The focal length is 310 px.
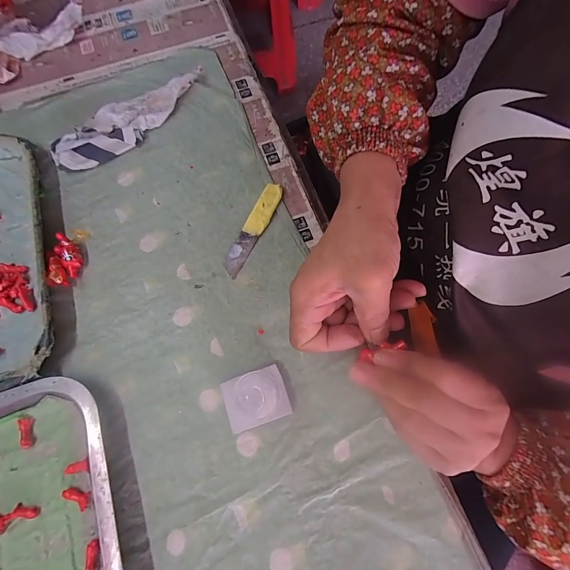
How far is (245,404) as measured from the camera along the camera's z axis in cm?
21.6

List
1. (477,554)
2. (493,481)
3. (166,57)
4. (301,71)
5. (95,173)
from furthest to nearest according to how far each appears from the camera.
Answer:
(301,71), (166,57), (95,173), (493,481), (477,554)

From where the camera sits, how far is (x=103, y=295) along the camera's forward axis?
287 mm

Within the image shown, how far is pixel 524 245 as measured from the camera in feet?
0.755

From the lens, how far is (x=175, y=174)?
32.3 centimetres

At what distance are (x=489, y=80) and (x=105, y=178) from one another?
0.350 m

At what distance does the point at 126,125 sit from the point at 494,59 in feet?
1.114

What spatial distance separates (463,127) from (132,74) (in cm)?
37.1

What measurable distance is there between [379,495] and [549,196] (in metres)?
0.246

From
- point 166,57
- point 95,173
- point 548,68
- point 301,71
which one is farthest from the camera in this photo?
point 301,71

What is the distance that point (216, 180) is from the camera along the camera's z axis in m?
0.321

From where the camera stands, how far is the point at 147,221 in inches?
12.20

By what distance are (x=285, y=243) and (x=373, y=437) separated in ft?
0.612

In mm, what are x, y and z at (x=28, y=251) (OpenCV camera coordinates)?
(-246, -32, 293)

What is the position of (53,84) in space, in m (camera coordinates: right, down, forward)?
(-0.272, -0.236, 0.359)

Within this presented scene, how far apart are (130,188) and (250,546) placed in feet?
1.113

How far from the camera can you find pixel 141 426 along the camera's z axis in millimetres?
252

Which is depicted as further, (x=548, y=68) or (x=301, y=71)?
(x=301, y=71)

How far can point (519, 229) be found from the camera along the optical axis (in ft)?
0.749

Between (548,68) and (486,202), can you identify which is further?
(486,202)

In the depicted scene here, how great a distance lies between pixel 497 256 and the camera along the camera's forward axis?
0.780 ft

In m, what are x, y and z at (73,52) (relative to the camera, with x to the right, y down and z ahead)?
(-0.262, -0.289, 0.378)

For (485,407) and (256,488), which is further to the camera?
(256,488)
